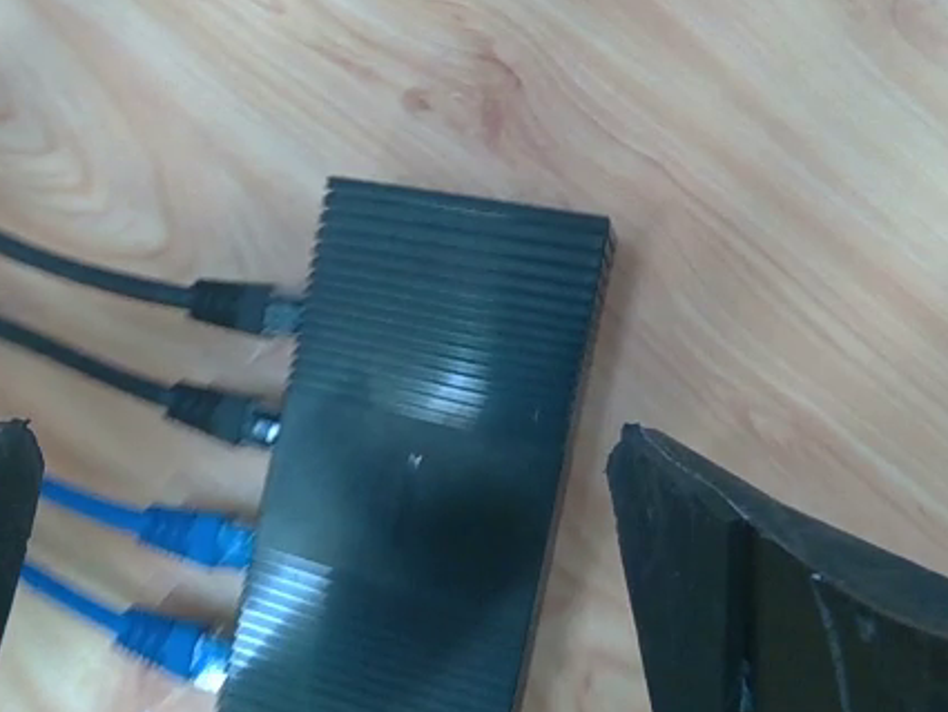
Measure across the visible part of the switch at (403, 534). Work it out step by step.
Real size ≈ 6.5 cm
Edge pixels: (261, 506), (548, 564)
Apparent size = √((548 - 261)² + (564 - 506)²) = 293 px
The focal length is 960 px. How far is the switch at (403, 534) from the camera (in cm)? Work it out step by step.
Distance from the camera = focal length · real size / apparent size = 960 · 6.5 / 293 = 21.3 cm
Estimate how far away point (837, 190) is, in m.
0.215
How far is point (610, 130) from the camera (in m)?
0.231
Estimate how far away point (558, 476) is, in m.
0.202
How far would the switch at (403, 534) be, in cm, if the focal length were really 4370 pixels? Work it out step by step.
Distance from the camera = focal length · real size / apparent size = 4370 · 6.5 / 293 = 96.9 cm
